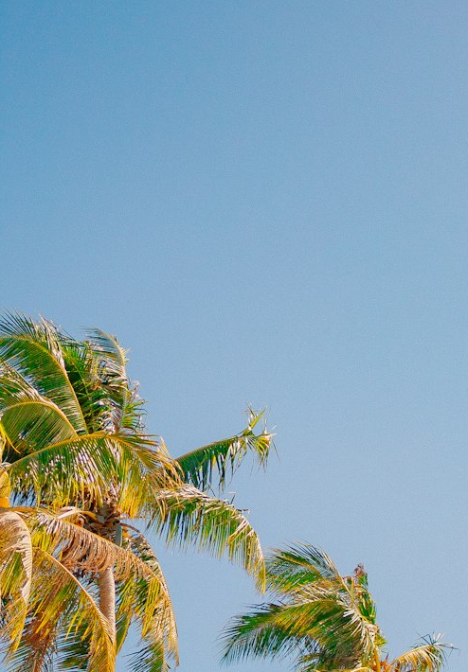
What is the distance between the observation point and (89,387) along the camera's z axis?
20467 millimetres

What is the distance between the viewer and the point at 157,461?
16.7 m

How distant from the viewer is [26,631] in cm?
1874

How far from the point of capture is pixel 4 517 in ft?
48.8

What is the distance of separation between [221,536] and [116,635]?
2196 mm

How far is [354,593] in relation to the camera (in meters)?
24.1

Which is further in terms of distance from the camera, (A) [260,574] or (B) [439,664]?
(B) [439,664]

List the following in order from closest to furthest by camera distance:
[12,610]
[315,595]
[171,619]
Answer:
[12,610]
[171,619]
[315,595]

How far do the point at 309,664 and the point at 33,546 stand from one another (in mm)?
10052

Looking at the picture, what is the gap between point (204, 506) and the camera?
20.0 m

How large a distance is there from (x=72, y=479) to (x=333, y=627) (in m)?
8.80

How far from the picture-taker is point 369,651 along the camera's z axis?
23486 mm

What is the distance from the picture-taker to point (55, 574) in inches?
625

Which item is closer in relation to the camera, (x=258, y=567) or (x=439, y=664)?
(x=258, y=567)

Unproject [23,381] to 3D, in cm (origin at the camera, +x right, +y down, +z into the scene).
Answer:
(-301, 66, 1783)

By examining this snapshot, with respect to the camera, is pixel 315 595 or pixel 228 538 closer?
pixel 228 538

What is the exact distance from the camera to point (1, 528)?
1482 centimetres

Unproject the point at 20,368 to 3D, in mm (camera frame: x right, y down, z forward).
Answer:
(-3400, 527, 19853)

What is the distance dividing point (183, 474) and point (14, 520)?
259 inches

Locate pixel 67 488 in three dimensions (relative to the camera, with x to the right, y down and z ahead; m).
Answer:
(-2.16, 1.98, 16.35)

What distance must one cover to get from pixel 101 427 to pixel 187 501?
178cm

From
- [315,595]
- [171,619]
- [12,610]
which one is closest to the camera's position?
[12,610]

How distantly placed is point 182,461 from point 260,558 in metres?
2.35
